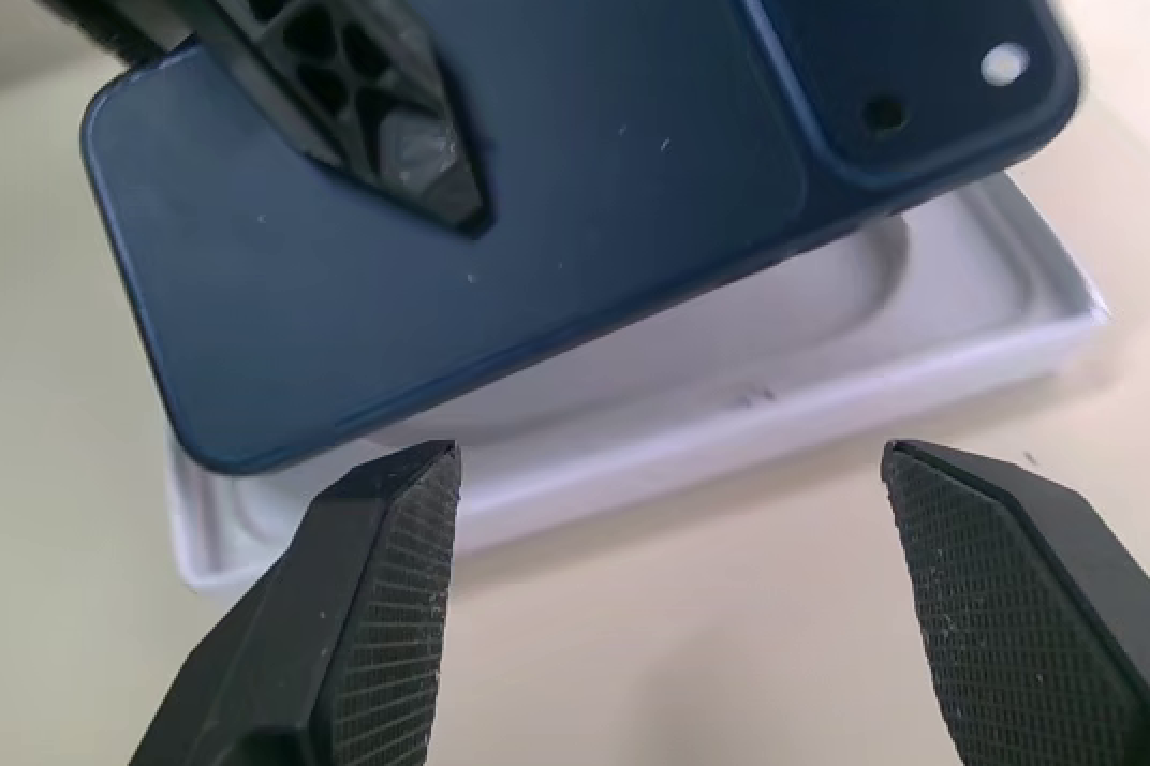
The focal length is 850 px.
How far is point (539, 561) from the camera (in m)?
0.161
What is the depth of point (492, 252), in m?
0.127
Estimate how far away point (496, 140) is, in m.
0.127
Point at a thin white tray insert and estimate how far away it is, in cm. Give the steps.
Location: (631, 445)
Edge pixels: (171, 536), (1072, 261)
Apparent size = √((1072 - 171)² + (536 - 261)²) = 942 px
Physical size ≈ 19.3 cm
Distance = focal length × physical size / apparent size = 850 × 19.3 / 942 = 17.4 cm
